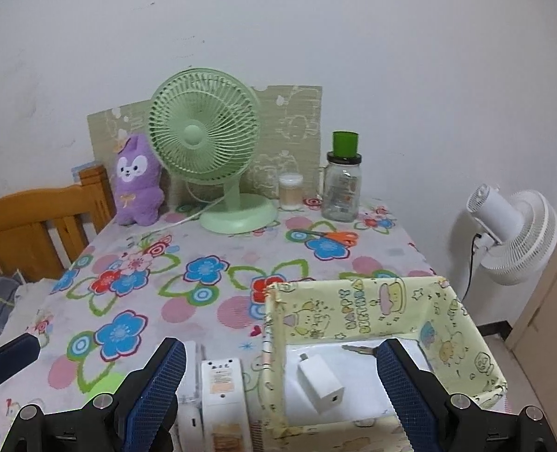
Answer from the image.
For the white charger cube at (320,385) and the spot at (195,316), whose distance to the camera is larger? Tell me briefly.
That would be the spot at (195,316).
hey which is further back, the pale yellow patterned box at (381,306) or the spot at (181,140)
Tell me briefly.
The spot at (181,140), by depth.
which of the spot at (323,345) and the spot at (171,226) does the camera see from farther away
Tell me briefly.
Looks like the spot at (171,226).
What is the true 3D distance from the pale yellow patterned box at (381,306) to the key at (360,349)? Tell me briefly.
It's about 6.0 cm.
